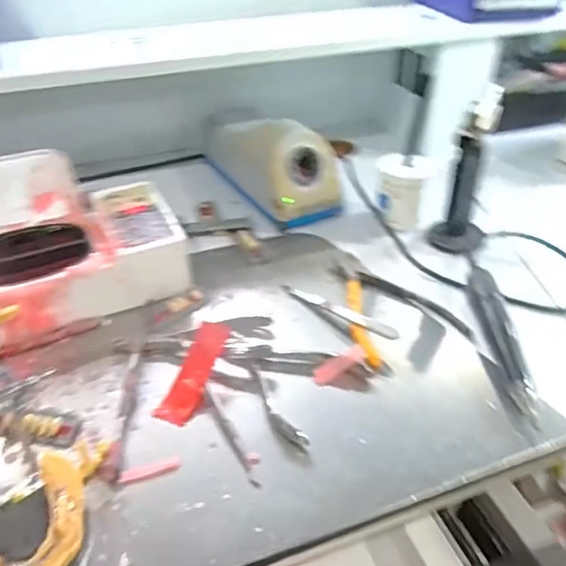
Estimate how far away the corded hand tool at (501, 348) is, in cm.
46.4
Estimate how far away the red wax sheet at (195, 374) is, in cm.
42.4
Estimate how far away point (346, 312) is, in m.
0.494
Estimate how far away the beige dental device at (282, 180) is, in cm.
66.8
